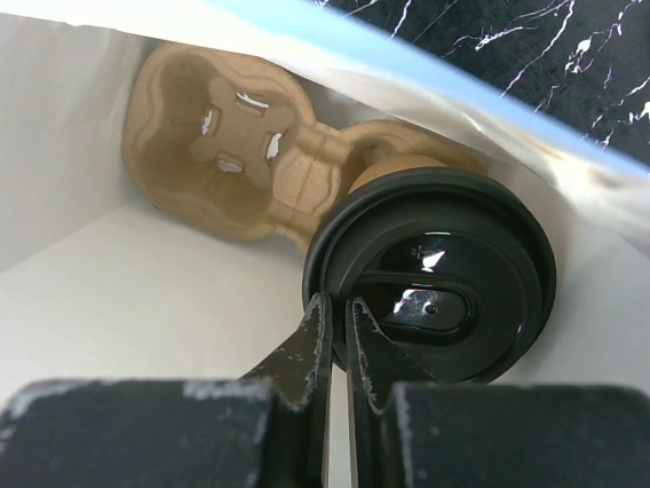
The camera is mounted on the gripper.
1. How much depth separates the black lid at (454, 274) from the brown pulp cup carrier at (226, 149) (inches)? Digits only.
6.1
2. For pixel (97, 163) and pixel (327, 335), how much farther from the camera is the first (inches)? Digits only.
5.4
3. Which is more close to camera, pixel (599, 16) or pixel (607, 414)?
pixel (607, 414)
